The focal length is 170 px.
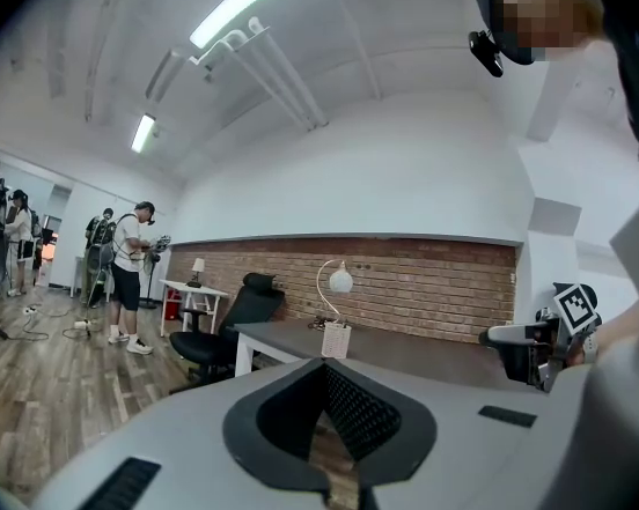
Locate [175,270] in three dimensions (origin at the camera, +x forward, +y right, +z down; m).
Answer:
(3.080, -3.037, 0.268)

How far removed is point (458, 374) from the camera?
414mm

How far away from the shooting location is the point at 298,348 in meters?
0.555

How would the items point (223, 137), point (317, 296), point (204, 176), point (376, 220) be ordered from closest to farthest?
point (376, 220) → point (317, 296) → point (223, 137) → point (204, 176)

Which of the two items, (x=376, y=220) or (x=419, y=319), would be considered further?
(x=376, y=220)

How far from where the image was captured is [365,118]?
1562 millimetres

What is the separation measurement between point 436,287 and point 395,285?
0.293 m

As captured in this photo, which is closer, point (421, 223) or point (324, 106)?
point (421, 223)

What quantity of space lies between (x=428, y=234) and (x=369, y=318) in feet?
2.382

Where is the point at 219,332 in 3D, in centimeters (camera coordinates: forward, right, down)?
(137.4, -91.6, 69.4)

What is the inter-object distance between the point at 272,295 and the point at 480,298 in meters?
1.635

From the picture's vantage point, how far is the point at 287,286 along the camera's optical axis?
161.9 centimetres

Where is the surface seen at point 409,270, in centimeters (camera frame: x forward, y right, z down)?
(117.2, 64.6, 10.2)

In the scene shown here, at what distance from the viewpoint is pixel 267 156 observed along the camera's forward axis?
2.132 meters

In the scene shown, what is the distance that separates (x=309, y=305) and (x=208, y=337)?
34.38 inches

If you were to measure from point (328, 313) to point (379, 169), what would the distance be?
1.265m

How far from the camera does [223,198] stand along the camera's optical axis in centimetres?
240.1

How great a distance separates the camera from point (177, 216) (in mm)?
3414

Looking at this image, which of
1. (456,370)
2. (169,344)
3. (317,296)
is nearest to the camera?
(456,370)

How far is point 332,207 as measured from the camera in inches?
57.09

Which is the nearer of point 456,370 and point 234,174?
point 456,370

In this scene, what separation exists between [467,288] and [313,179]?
157.2cm

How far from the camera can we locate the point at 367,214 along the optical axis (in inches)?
50.75
